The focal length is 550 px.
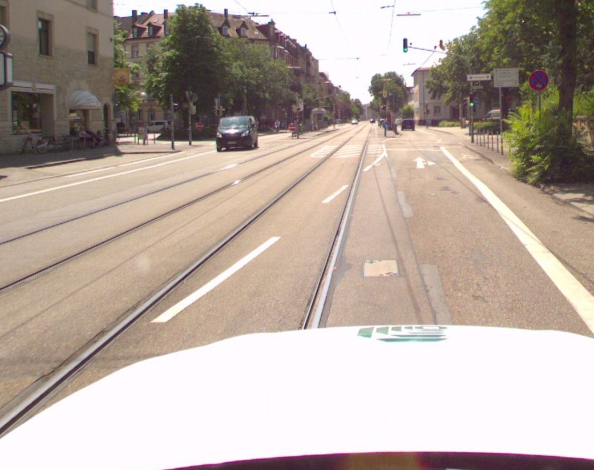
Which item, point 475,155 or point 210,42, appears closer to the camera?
point 475,155

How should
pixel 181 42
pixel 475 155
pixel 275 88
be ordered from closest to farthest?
pixel 475 155, pixel 181 42, pixel 275 88

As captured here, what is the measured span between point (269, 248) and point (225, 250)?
513 millimetres

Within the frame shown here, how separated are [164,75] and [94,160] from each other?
31422 millimetres

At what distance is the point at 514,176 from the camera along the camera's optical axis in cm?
1460

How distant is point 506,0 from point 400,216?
3387cm

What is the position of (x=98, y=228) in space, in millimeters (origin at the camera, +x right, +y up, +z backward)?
(-2830, 173, -9034)

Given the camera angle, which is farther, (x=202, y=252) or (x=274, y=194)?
(x=274, y=194)

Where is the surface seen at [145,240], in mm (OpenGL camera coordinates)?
(-1883, -8, -7861)

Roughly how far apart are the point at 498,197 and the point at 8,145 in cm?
2572

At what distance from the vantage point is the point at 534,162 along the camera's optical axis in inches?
527

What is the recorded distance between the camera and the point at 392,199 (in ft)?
34.6

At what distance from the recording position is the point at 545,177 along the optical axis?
40.6ft

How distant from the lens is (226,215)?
372 inches

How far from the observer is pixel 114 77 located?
38.7 metres

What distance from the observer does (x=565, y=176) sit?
12.2 meters

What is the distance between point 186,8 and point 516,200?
5141cm

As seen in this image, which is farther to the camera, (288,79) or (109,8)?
(288,79)

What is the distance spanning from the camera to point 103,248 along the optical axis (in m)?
7.50

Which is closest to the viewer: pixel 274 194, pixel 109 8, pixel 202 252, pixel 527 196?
pixel 202 252

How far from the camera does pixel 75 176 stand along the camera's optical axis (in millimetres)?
20587

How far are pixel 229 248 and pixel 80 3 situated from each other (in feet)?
108

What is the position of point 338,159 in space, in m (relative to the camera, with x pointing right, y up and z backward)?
(1.69, 2.80, -20.97)
